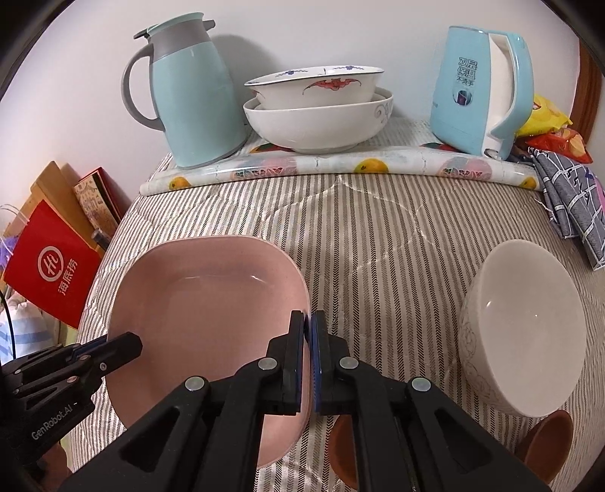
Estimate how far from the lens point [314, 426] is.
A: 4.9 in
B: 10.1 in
A
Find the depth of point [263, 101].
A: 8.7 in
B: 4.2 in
A
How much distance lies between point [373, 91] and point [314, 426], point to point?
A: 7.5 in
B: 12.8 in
B
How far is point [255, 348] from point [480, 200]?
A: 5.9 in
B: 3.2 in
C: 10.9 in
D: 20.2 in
C
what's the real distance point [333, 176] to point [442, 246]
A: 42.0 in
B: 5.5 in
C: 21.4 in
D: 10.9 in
B
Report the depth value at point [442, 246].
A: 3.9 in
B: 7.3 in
B
